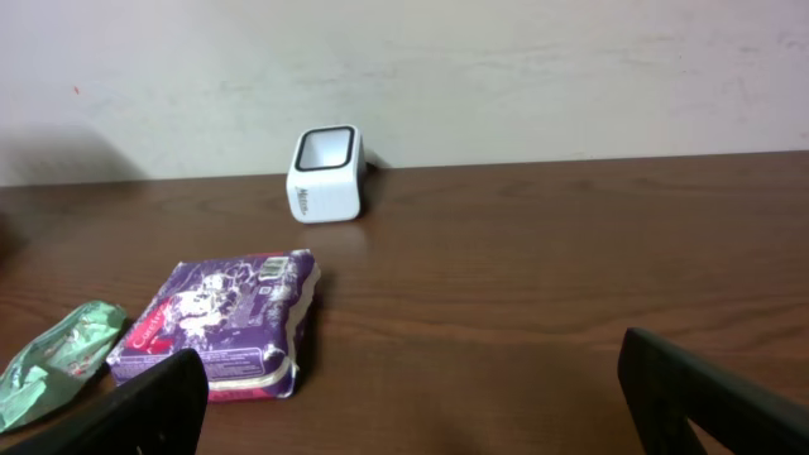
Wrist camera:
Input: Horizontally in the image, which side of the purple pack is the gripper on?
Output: right
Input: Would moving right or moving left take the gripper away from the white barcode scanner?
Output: right
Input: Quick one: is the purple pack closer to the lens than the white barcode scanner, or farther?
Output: closer
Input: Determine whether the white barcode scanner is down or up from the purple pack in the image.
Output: up
